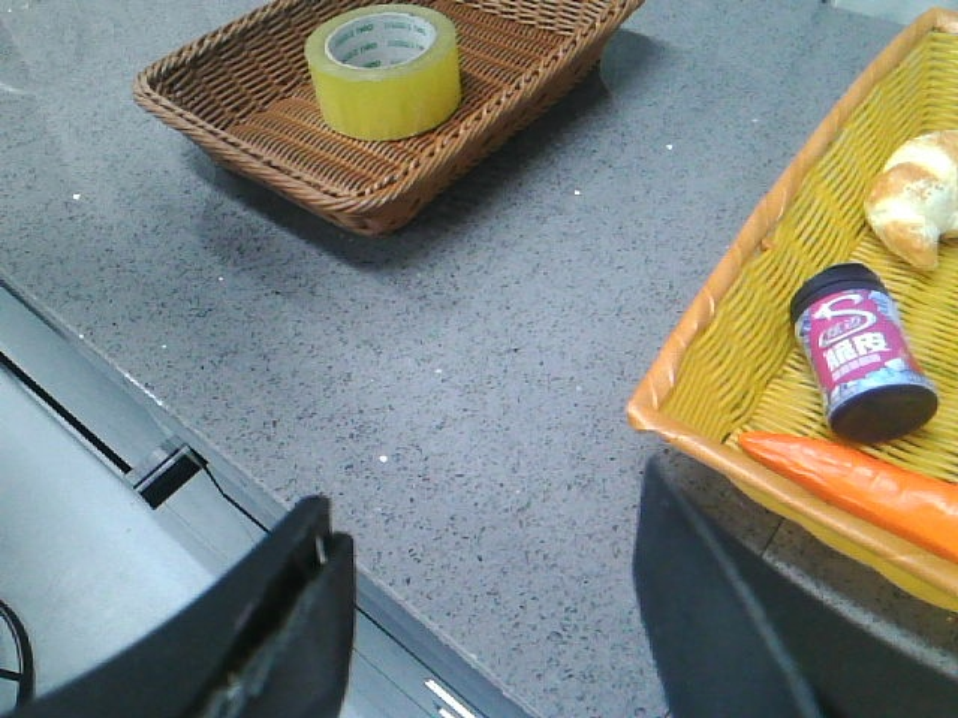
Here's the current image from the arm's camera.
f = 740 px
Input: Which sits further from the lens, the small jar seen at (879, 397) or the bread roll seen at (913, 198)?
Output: the bread roll
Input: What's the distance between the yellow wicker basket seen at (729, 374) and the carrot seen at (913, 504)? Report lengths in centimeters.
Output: around 9.4 cm
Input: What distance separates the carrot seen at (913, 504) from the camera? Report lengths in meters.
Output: around 0.308 m
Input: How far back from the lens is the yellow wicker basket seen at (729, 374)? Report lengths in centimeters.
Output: around 36.3 cm
